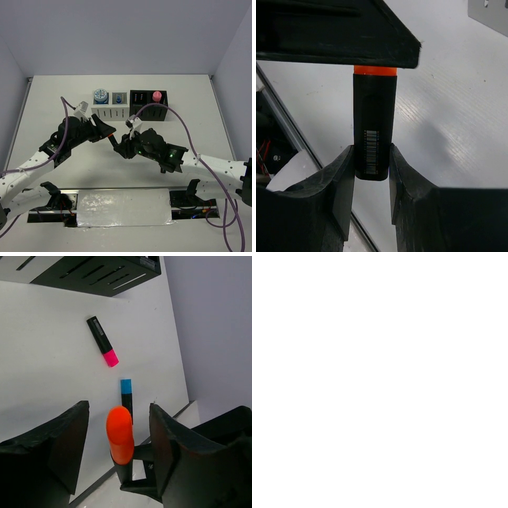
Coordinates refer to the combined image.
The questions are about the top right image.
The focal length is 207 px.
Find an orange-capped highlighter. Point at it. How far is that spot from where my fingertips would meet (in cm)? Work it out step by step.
Where the fingertips would meet: pixel (372, 151), depth ≈ 14.9 cm
Orange-capped highlighter: pixel (373, 126), depth ≈ 13.3 cm
Forward = object depth - fingertip depth = 13.3 - 14.9 = -1.6 cm
Right of the fingertips ≈ 0.1 cm
Down from the fingertips ≈ -1.8 cm
Straight-line distance = √(forward² + right² + down²) = √((-1.6)² + 0.1² + (-1.8)²) = 2.4 cm
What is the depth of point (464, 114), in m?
0.298
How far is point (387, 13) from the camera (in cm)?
9.6
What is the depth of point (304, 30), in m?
0.095
